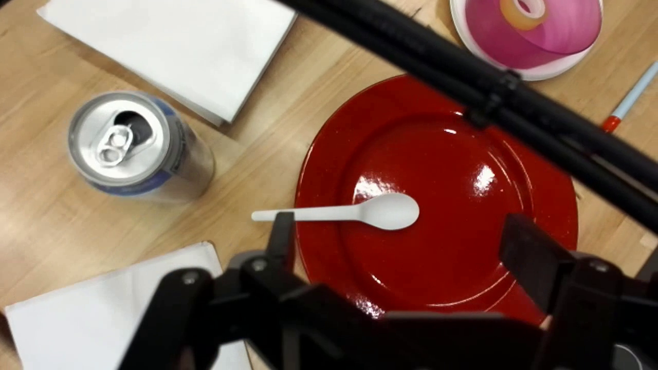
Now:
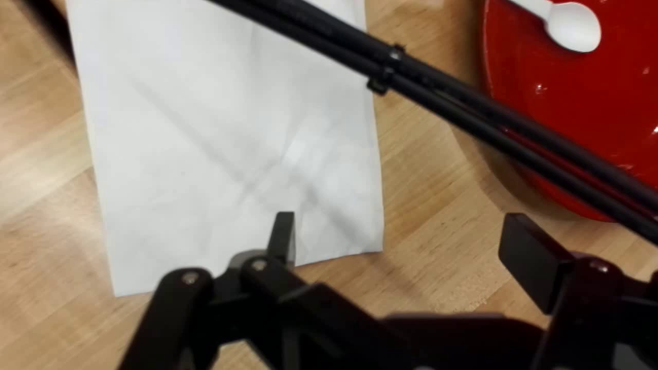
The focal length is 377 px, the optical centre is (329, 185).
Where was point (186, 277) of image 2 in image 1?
on the gripper
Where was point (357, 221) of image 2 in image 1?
out of view
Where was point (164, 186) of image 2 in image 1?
out of view
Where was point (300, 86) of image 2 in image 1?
hidden
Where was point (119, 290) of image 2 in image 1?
out of view
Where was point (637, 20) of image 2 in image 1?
[453, 183]
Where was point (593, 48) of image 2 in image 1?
[415, 221]
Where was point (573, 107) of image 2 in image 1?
[413, 271]
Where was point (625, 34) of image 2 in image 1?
[445, 198]
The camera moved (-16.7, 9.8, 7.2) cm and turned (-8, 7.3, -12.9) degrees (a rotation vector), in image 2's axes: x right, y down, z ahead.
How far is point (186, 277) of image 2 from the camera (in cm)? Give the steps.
Same point in image 1: it moves with the camera, so can't triangulate
Depth by eye: about 10.4 cm
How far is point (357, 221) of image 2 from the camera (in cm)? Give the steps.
Same point in image 1: out of view, so can't triangulate
Depth by eye: about 25.0 cm
